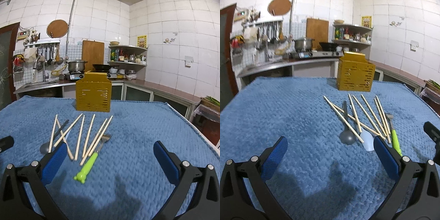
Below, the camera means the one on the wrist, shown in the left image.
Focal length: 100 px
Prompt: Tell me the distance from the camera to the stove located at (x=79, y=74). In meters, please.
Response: 1.230

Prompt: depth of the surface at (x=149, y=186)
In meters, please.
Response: 0.153

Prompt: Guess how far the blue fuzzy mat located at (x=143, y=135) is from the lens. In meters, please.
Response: 0.316

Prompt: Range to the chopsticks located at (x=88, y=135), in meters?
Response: 0.292

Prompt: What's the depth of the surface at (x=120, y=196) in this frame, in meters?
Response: 0.137

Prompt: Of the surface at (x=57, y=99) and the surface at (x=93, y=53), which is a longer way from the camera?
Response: surface at (x=93, y=53)

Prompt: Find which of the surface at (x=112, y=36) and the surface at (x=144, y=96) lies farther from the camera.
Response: surface at (x=112, y=36)

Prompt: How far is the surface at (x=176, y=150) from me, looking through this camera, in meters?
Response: 0.244

